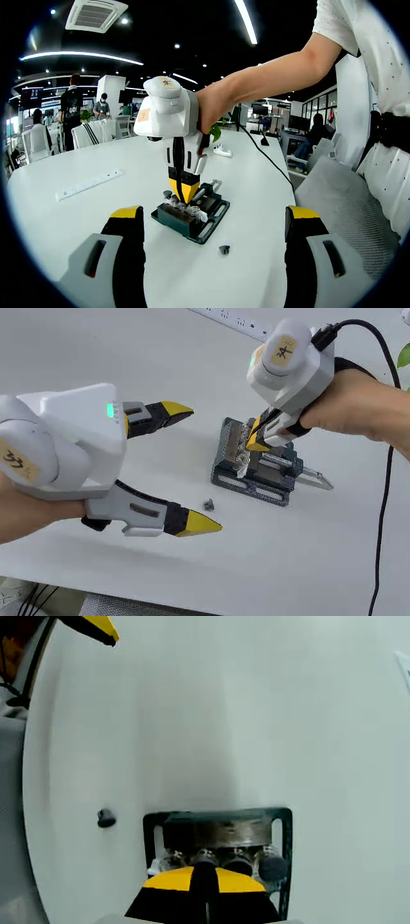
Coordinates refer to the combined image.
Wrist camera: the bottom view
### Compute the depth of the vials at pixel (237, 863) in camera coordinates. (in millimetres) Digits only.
120

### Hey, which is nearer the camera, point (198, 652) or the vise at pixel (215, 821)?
vise at pixel (215, 821)

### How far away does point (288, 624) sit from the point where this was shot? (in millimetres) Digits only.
200

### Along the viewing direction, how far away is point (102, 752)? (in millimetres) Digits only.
197

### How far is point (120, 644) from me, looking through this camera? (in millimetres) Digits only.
210

